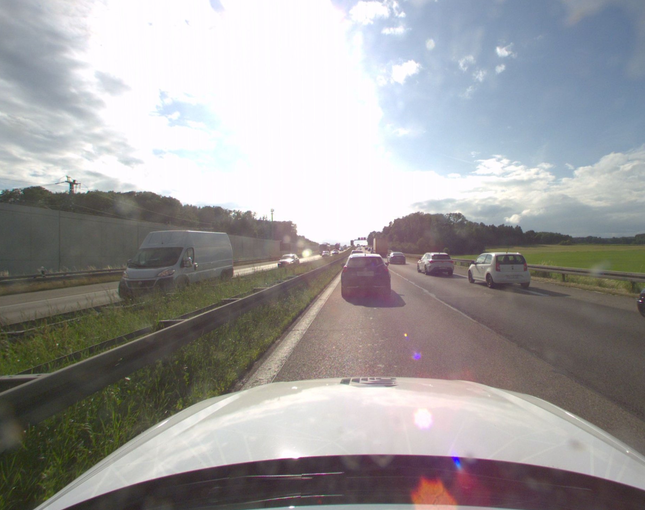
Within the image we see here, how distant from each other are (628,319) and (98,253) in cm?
4008

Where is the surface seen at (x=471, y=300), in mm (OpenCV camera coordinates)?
(4535, 1358, 9844)

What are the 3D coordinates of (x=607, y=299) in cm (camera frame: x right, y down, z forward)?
(879, 135, 952)

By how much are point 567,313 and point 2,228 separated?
1344 inches

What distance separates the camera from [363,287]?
1141 centimetres

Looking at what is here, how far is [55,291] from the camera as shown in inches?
849

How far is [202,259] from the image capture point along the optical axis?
50.4 feet

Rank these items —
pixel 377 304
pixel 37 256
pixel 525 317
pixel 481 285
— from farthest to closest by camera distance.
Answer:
1. pixel 37 256
2. pixel 481 285
3. pixel 377 304
4. pixel 525 317

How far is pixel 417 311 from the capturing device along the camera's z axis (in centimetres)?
845

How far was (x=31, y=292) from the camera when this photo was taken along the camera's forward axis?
69.5 feet

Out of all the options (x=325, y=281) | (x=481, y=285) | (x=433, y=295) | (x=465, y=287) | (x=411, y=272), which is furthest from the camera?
(x=411, y=272)

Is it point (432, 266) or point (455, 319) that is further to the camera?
point (432, 266)

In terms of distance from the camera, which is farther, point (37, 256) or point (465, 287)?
point (37, 256)

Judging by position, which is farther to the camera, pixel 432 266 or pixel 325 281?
pixel 432 266

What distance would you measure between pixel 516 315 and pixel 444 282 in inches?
333

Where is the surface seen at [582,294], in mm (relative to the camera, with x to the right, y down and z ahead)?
(8949, 1343, 10707)

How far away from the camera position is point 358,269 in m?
11.4

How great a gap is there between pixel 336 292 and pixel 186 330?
355 inches

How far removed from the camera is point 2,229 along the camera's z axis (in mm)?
26895

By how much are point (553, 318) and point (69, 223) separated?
121 ft

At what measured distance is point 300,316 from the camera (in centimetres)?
852

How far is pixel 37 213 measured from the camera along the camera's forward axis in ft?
97.2

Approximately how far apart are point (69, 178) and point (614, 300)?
72.0 meters
